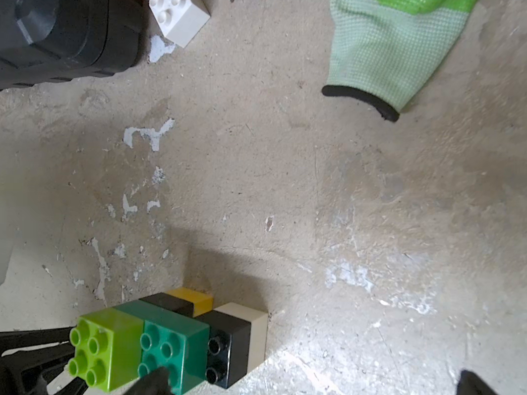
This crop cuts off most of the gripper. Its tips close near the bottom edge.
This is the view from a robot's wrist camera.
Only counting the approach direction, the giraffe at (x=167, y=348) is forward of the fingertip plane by 6 cm.
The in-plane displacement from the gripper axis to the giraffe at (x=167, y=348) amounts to 7 cm left and 6 cm down.
